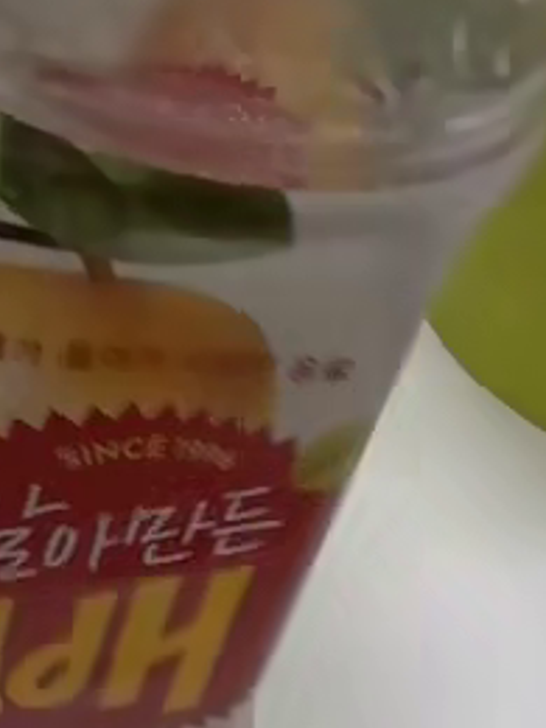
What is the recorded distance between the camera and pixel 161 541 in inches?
4.24

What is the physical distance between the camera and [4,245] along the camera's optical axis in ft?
0.28

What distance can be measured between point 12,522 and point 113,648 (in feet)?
0.07

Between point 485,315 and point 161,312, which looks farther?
point 485,315

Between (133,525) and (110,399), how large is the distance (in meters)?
0.02

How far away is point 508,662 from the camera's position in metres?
0.23

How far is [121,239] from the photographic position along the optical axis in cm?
8.2

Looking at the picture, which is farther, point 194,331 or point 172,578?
point 172,578

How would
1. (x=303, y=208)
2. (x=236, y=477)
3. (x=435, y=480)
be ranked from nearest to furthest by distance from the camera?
(x=303, y=208) < (x=236, y=477) < (x=435, y=480)

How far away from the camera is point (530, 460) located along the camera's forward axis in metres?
0.28

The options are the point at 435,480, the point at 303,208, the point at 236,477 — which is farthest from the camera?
the point at 435,480

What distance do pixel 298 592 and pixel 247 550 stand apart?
0.02 m

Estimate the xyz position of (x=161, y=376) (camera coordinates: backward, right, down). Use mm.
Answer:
(-93, -9, 1)

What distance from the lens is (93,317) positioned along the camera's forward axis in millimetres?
88

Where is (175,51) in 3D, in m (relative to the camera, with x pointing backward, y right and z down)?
(-0.074, -0.007, -0.022)

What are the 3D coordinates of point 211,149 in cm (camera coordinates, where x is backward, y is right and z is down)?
(-7.6, -0.4, -1.5)

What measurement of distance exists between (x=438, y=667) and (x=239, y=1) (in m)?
0.18

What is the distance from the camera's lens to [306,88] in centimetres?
7.5

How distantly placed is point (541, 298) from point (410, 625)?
84 mm

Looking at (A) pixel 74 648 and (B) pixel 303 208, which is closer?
(B) pixel 303 208

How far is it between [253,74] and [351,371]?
31 mm

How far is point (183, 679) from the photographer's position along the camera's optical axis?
127 millimetres

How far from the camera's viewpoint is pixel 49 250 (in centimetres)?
8.3
